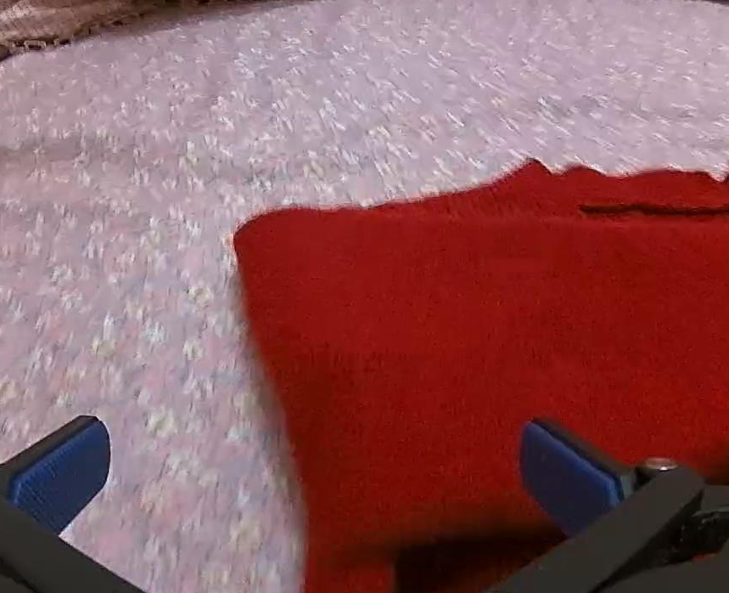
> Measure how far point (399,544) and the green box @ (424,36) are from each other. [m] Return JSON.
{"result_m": null}
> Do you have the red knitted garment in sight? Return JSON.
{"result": true}
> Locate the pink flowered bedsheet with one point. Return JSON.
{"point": [19, 269]}
